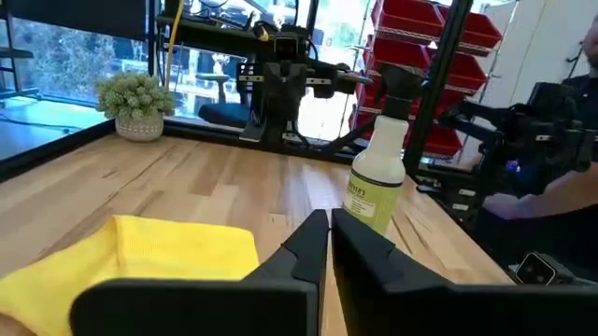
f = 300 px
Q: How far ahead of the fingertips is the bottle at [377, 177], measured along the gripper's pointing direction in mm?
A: about 258 millimeters
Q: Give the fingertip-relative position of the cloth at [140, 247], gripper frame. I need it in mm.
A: left: 199 millimeters / down: 148 millimeters / forward: 201 millimeters
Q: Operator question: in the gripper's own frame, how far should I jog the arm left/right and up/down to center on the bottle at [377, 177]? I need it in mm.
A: right: 83 millimeters / down: 82 millimeters
